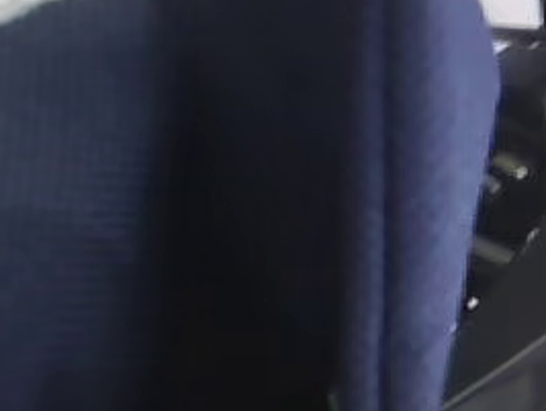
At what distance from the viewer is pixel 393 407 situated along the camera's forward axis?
92 millimetres

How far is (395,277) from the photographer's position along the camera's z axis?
0.297ft

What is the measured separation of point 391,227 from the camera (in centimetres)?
9.0

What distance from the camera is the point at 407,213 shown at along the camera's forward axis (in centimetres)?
9.0

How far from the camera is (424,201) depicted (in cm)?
9.0

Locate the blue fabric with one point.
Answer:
(58,313)
